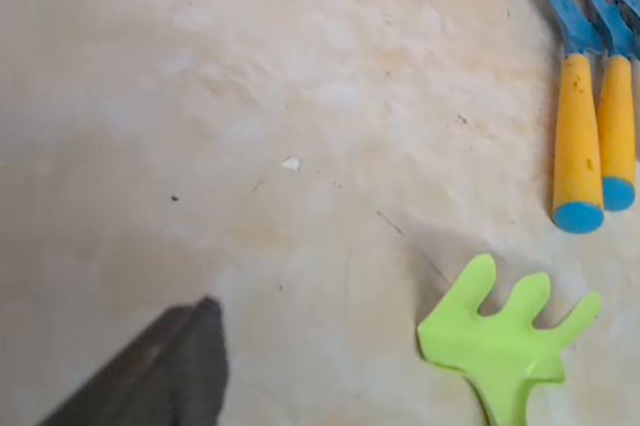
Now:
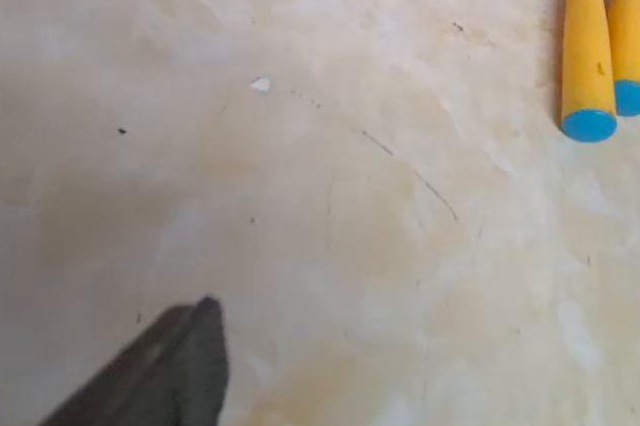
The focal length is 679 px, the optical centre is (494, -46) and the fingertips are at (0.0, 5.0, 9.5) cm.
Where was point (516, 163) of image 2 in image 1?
[511, 250]
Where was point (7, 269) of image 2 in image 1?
[76, 317]
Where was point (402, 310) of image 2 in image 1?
[407, 382]
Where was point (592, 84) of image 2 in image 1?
[581, 179]
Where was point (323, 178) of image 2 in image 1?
[342, 253]
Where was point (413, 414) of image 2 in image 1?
out of view
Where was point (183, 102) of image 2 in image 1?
[226, 176]
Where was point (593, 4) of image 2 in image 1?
[583, 104]
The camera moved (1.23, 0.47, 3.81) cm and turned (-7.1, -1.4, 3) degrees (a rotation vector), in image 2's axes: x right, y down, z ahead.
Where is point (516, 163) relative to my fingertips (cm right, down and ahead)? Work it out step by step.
In image 1: (511, 250)
Lens distortion: small
Corrected for the turn = (511, 250) rotated by (7.1, 1.4, -3) degrees = (539, 153)
Parallax in x = 539 - 516 = 23 px
Pixels from centre = 539 - 494 = 45 px
Depth = (focal length × move right - pixels from centre × move ahead) / parallax = (679 × 1.23 - 45 × 3.81) / 23 = (835.17 - 171.45) / 23 = 663.72 / 23 = 28.9 cm
Right of the camera ≈ 0.9 cm
Down from the camera ≈ 8.3 cm
From the fingertips = (right, down, depth) - fingertips = (0.9, 8.3, 28.9) - (0.0, 5.0, 9.5) = (0.9, 3.3, 19.4) cm
Between the fingers? no
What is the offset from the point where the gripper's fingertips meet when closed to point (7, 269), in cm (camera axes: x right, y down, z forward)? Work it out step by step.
In image 1: (76, 317)
Lens distortion: small
Corrected for the turn = (76, 317) rotated by (7.1, 1.4, -3) degrees = (137, 230)
Parallax in x = 137 - 7 = 130 px
Pixels from centre = 137 - 494 = -357 px
Depth = (focal length × move right - pixels from centre × move ahead) / parallax = (679 × 1.23 - (-357) × 3.81) / 130 = (835.17 - (-1360.17)) / 130 = 2195.34 / 130 = 16.9 cm
Right of the camera ≈ -12.2 cm
Down from the camera ≈ 7.4 cm
From the fingertips = (right, down, depth) - fingertips = (-12.2, 7.4, 16.9) - (0.0, 5.0, 9.5) = (-12.2, 2.4, 7.4) cm
Between the fingers? no
